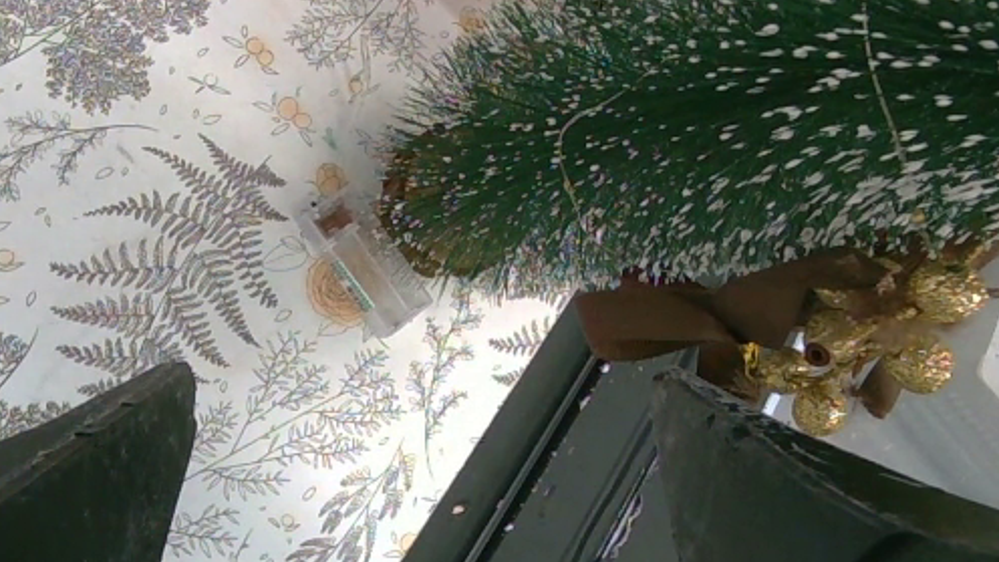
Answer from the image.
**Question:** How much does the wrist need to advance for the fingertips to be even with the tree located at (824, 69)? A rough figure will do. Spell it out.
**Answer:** Four centimetres

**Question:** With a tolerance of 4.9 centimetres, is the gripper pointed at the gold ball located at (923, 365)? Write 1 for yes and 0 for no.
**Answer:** 0

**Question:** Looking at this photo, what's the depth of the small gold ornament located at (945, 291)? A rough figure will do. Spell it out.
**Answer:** Seventeen centimetres

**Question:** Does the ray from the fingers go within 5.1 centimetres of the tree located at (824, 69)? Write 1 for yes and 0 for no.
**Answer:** 0

